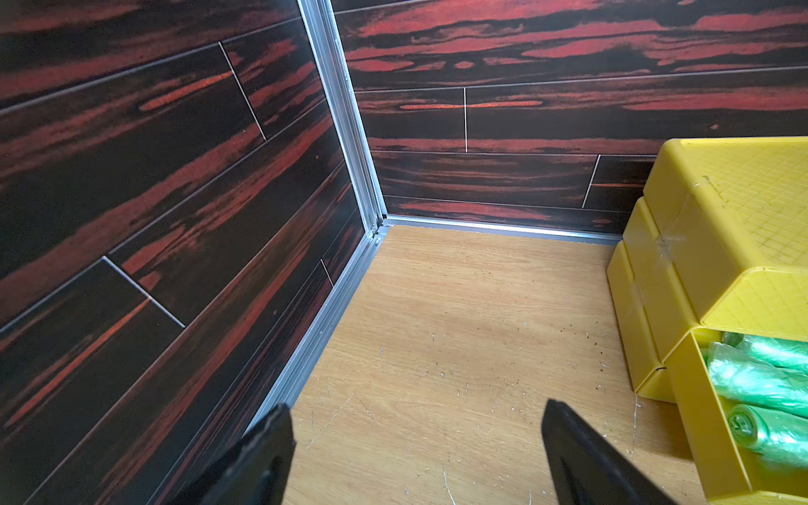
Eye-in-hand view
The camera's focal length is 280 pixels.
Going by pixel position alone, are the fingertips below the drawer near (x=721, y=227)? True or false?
true
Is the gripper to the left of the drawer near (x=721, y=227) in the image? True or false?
true
